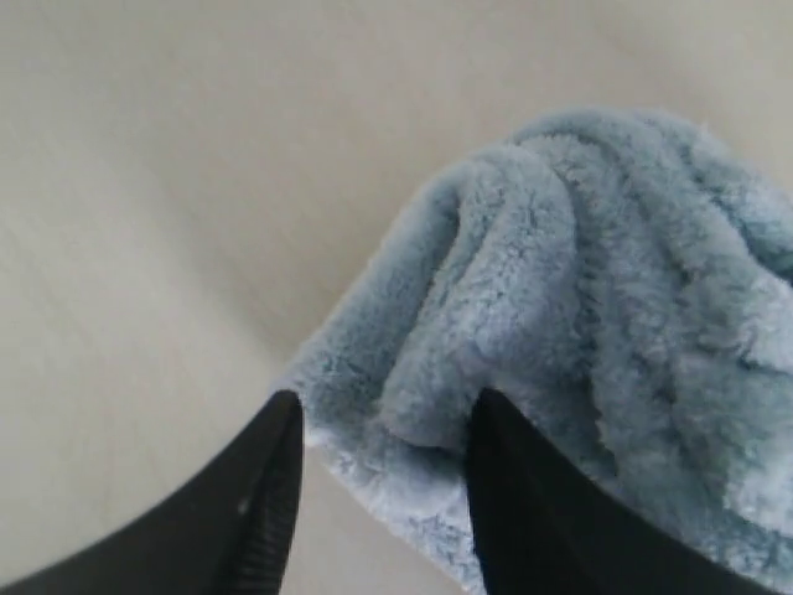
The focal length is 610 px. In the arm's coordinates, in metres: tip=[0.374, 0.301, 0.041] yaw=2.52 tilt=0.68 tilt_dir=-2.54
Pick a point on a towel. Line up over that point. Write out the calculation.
Towel: at (592, 269)
Where the gripper would land: (391, 435)
Gap right in the picture ≈ 0.038 m
Gap up in the picture ≈ 0.033 m
Picture right, in the arm's axes = (cos(yaw), sin(yaw)) = (cos(2.52), sin(2.52)) = (-0.813, 0.582)
Picture up, in the arm's axes = (-sin(yaw), cos(yaw)) = (-0.582, -0.813)
Move = gap right × picture right + gap up × picture up = 0.038 × (-0.813, 0.582) + 0.033 × (-0.582, -0.813) = (-0.050, -0.005) m
Target = tip + move = (0.374, 0.301) + (-0.050, -0.005) = (0.324, 0.296) m
Distance to move = √((-0.050)² + (-0.005)²) = 0.050 m
Lined up before moving (within 0.02 m)? 0.050 ≥ 0.02, so no
